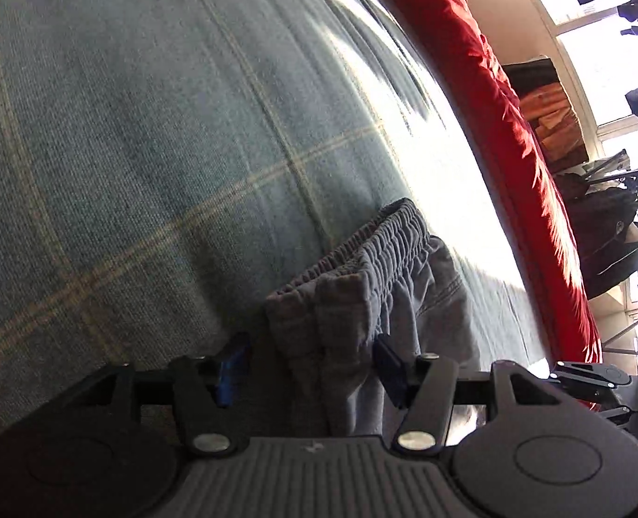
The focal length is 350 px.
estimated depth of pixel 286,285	17 cm
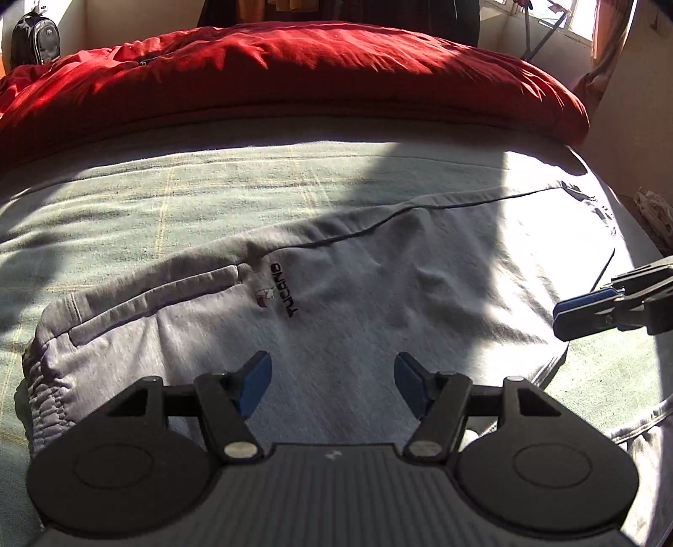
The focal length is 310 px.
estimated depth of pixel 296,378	20 cm
